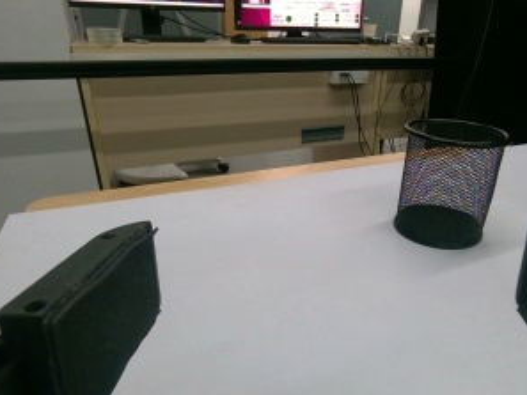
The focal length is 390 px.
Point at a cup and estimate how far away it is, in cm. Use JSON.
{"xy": [455, 147], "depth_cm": 30.3}
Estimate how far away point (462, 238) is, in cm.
34.2
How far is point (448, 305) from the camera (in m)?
0.27
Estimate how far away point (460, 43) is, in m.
1.42
